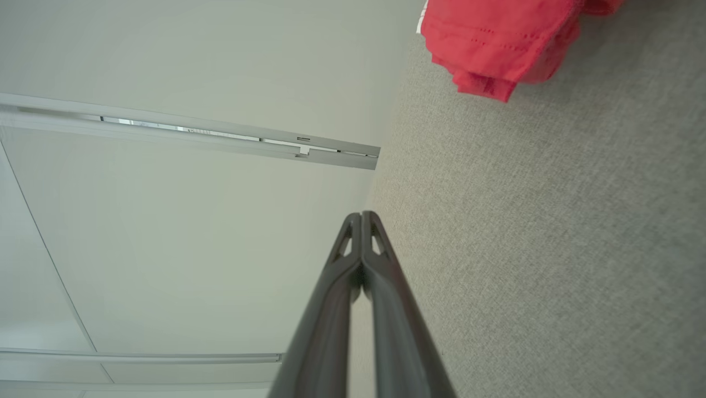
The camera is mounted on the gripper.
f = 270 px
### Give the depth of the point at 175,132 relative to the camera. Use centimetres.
Approximately 69.6 cm.

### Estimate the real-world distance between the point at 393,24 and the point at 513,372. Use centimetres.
Approximately 72.4 cm.

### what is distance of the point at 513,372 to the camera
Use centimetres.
Approximately 16.0 cm.

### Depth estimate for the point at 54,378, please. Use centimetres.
Approximately 113.0 cm.

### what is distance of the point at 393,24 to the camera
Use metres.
Approximately 0.659 m.

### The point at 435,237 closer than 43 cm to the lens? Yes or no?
Yes.

